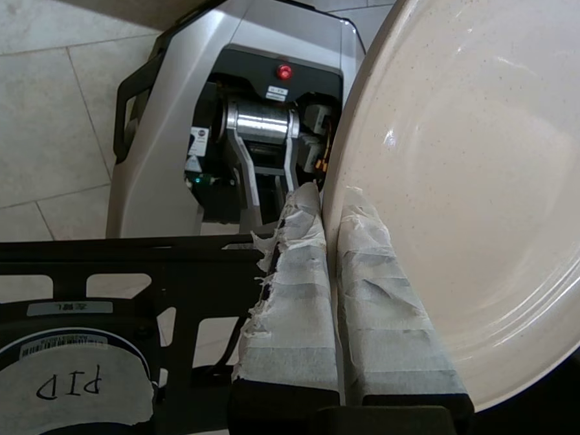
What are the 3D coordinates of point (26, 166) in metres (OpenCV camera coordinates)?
(-0.623, -0.121, 0.986)

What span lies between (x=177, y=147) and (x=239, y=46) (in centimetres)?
22.5

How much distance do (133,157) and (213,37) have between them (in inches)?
10.84

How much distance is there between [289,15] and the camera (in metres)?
0.779

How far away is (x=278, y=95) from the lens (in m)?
0.855

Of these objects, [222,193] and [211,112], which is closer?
[211,112]

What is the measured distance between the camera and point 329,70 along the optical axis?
33.86 inches

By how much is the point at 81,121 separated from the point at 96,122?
30mm

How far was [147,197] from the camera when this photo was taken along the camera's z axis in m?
0.859

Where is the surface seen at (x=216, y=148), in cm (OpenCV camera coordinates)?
(-16.1, -14.9, 91.5)

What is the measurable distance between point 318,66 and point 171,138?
326 millimetres

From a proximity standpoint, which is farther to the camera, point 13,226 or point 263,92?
point 13,226

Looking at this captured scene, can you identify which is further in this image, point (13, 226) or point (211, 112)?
point (13, 226)

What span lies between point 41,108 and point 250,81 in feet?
1.624

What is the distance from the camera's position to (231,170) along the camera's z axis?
39.55 inches

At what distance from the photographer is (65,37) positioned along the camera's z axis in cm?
88.6

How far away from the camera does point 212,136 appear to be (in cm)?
89.9

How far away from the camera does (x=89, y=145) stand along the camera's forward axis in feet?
3.328

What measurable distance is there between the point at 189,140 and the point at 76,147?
1.112 ft

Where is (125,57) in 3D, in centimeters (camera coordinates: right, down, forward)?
(-37.1, -36.0, 94.5)

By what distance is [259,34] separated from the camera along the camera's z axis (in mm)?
777
